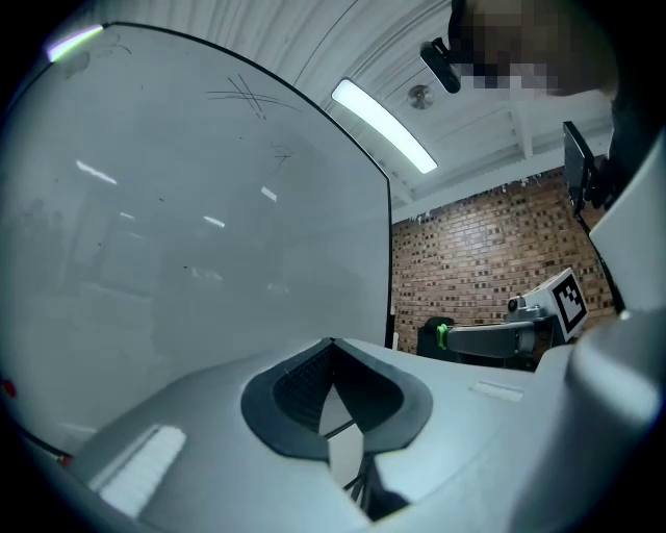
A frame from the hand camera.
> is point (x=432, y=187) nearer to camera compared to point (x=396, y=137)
nope
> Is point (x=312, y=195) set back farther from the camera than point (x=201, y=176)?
yep
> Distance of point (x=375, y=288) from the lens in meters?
0.456 m
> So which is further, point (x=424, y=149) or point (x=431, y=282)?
point (x=431, y=282)
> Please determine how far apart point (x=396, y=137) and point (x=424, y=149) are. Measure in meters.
0.282 m
